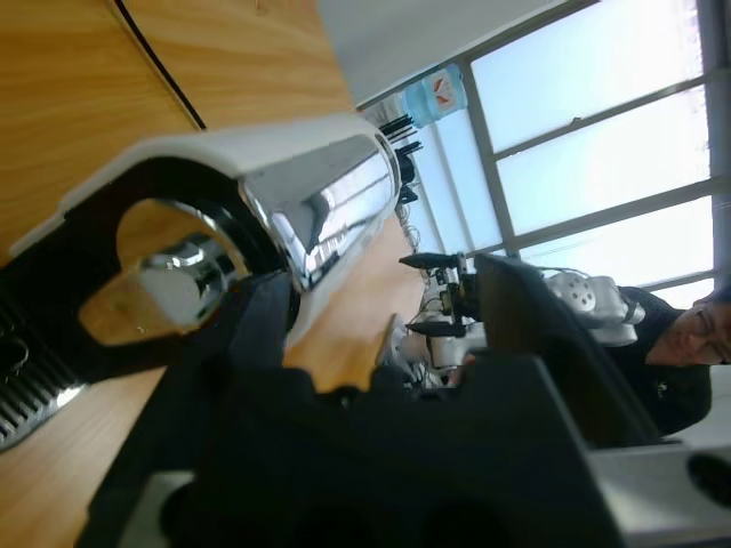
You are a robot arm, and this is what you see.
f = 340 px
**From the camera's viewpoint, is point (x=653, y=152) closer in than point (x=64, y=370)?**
Nope

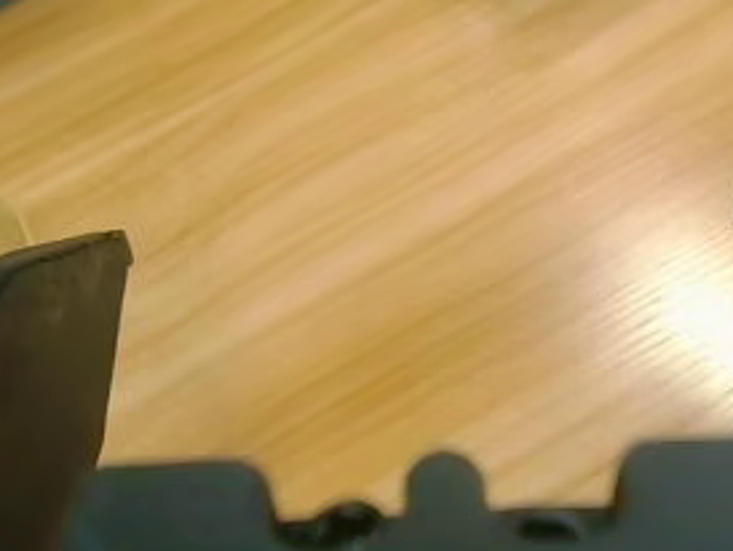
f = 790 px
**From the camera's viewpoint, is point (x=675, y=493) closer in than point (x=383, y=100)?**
Yep

